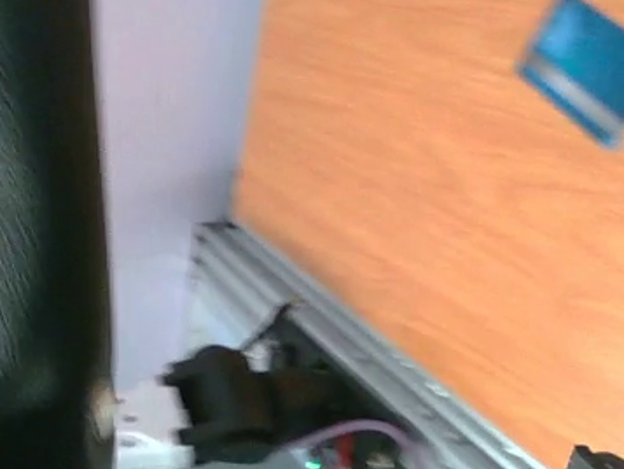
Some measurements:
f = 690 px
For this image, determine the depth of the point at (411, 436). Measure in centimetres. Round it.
52 centimetres

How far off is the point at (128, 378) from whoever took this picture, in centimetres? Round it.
86 centimetres

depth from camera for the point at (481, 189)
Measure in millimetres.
463 millimetres

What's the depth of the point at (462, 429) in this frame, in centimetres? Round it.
50 centimetres

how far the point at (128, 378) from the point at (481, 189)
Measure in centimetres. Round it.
57 centimetres

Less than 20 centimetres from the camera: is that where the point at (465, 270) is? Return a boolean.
false

